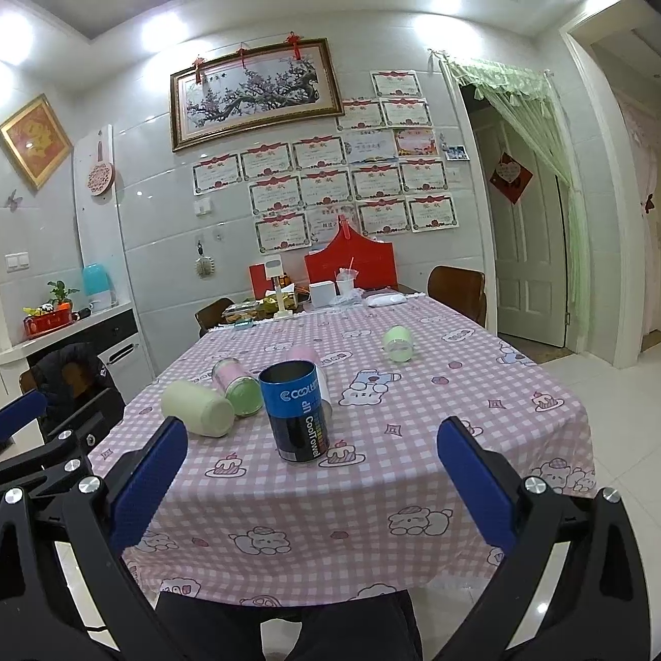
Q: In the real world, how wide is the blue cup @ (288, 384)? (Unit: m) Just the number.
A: 0.06
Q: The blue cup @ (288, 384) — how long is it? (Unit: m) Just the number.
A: 0.12
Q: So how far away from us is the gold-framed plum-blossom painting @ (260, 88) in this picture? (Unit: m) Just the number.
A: 1.35
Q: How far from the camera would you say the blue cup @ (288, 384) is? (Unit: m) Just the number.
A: 0.32
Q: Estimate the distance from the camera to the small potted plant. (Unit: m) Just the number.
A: 1.26
